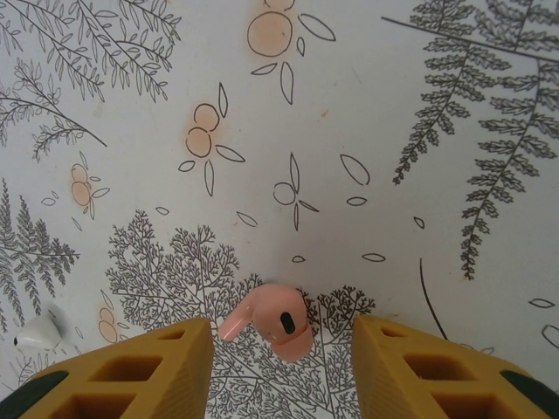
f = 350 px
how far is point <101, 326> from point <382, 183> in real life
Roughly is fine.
The actual distance between point <382, 183> and point <101, 326> is close to 5 inches.
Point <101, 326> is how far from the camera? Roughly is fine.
From the lens, point <101, 326> is about 6 inches away.
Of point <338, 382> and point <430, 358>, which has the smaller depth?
Between point <338, 382> and point <430, 358>, the one that comes first in depth is point <430, 358>.
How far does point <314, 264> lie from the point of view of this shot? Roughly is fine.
The scene depth at point <314, 264> is 4 inches.
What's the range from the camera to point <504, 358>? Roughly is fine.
Looking through the camera, point <504, 358> is about 3 inches away.
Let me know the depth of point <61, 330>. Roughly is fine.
The distance from the camera to point <61, 330> is 6 inches.
